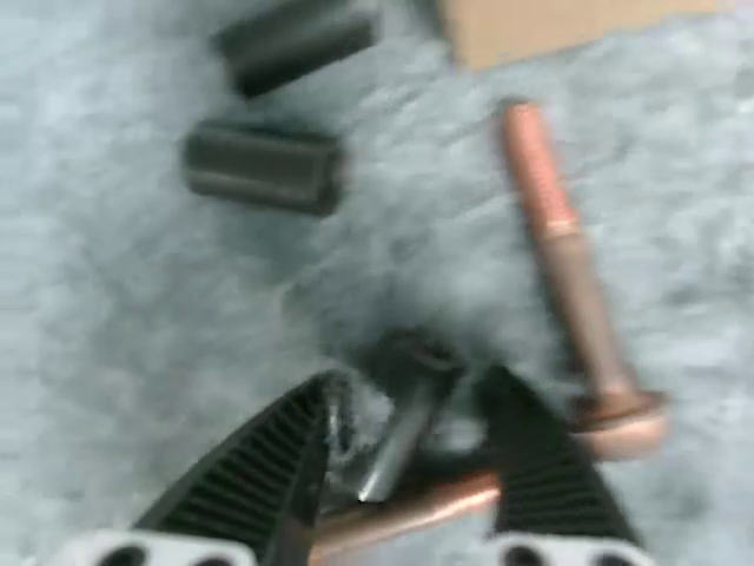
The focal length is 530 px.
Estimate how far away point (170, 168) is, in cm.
13.2
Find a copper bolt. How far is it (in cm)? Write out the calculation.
Position in the image: (621, 421)
Opposite edges: (507, 156), (637, 454)
Span in the image = √((637 - 507)² + (454 - 156)²) = 325 px
Real span ≈ 6.7 cm
Depth = focal length · real span / span in the image = 530 · 6.7 / 325 = 10.9 cm
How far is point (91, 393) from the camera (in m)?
0.145
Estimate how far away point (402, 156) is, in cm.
12.0
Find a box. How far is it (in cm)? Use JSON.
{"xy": [546, 32], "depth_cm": 10.4}
